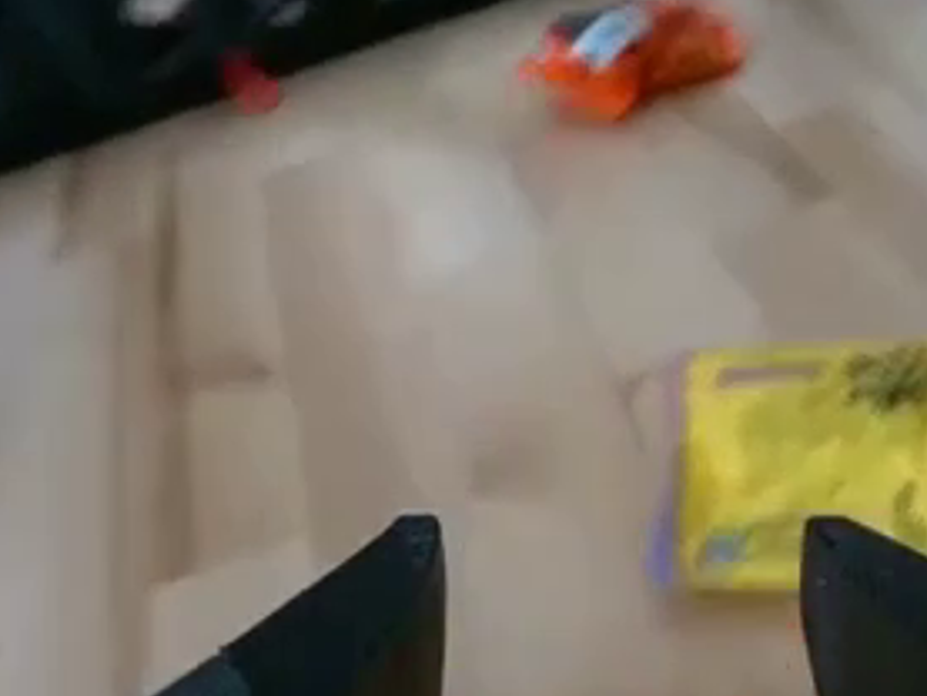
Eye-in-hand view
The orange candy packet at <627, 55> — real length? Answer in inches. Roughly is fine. 3 inches
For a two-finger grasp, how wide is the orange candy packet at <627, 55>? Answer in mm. 37 millimetres
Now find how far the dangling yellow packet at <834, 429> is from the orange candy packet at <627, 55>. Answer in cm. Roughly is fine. 19 centimetres
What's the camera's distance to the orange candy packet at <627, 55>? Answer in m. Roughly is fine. 0.39 metres
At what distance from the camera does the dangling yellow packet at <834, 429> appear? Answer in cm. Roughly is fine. 25 centimetres
